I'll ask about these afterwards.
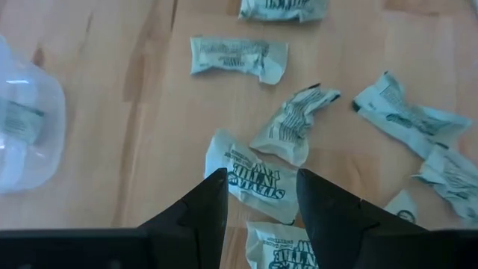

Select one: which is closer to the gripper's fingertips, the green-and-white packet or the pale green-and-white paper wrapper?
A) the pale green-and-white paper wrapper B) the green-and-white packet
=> A)
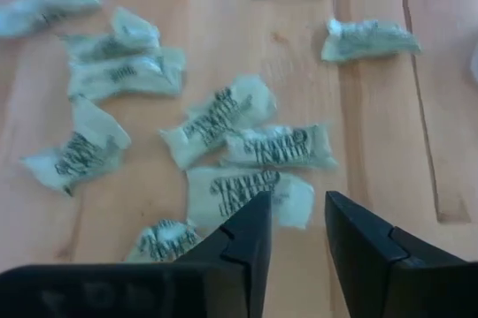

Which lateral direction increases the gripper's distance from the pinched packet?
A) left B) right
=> A)
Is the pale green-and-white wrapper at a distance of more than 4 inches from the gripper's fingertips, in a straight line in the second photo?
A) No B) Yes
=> A)
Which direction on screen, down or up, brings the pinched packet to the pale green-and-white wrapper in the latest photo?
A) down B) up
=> A)
